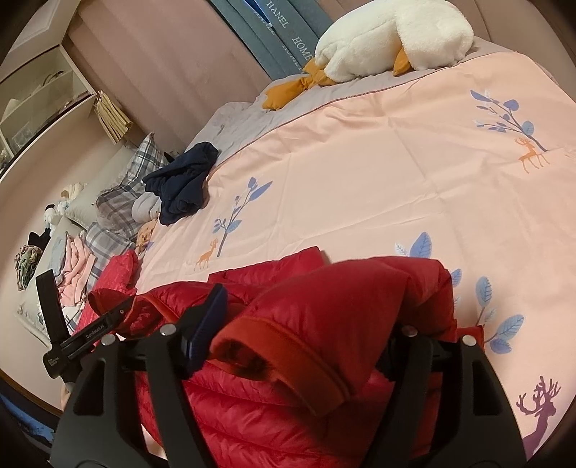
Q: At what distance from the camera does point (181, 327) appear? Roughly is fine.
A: Maybe 8 centimetres.
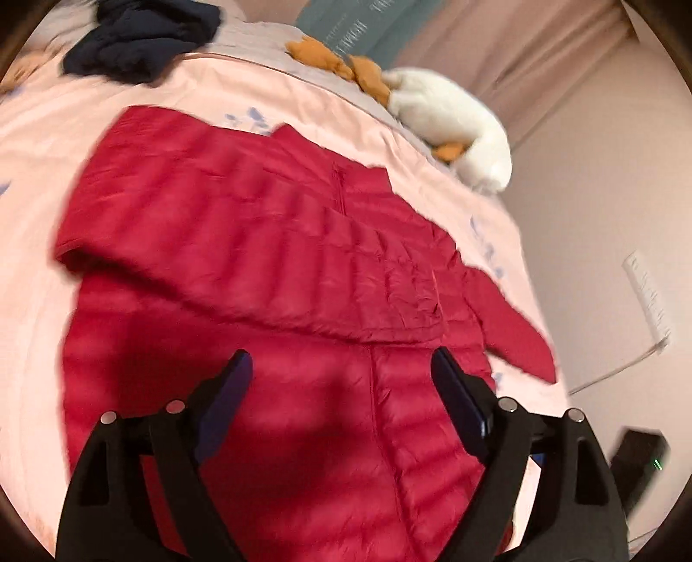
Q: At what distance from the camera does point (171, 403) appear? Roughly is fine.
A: Maybe 7 centimetres.
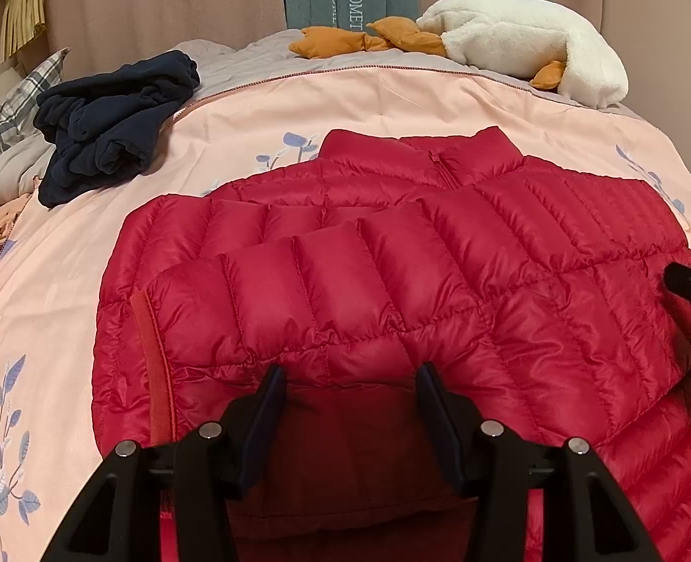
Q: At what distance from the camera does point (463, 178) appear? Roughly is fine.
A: Maybe 22 centimetres.
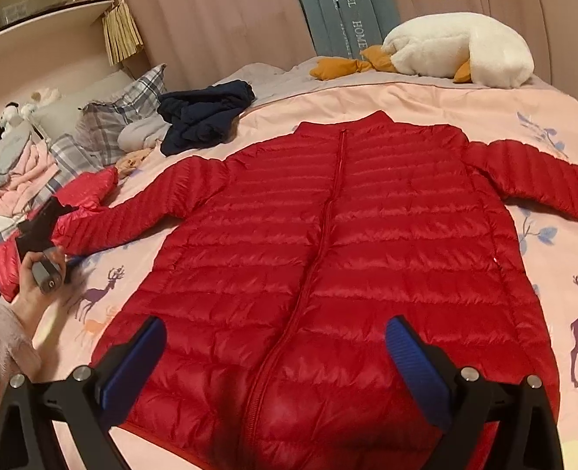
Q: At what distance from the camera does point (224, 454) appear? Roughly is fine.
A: Maybe 11 centimetres.
